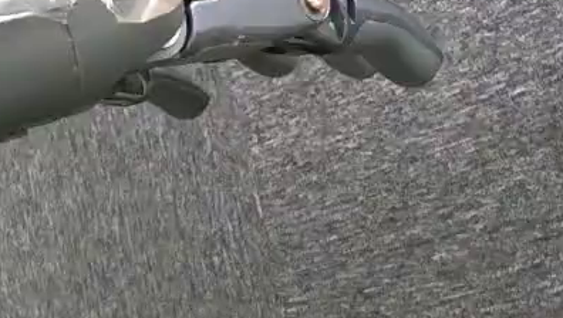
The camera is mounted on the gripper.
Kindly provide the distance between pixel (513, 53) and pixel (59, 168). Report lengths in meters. 0.546
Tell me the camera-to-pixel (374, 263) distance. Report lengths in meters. 0.578
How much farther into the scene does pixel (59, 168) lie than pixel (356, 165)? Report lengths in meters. 0.171
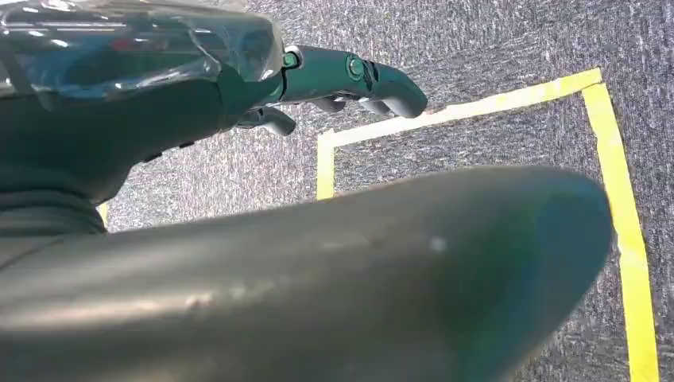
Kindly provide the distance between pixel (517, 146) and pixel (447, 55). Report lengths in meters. 0.193
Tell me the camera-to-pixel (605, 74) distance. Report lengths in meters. 0.459
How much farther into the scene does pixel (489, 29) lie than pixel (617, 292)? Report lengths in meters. 0.104
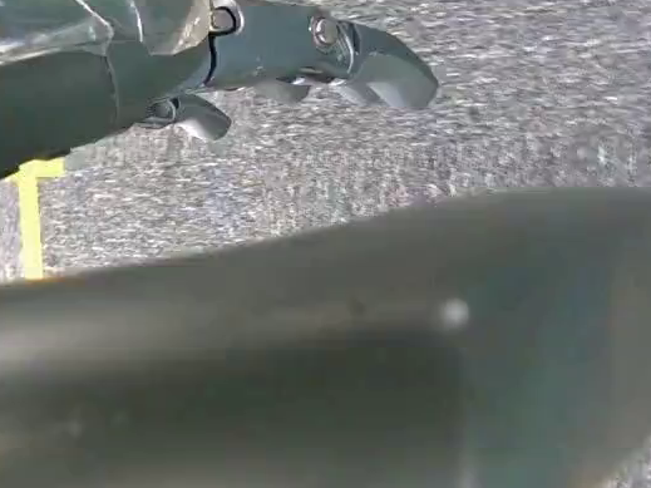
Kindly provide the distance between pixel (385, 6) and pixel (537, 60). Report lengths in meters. 0.166
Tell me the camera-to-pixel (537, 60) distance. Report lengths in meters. 0.515
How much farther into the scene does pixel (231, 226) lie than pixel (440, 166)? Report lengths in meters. 0.104
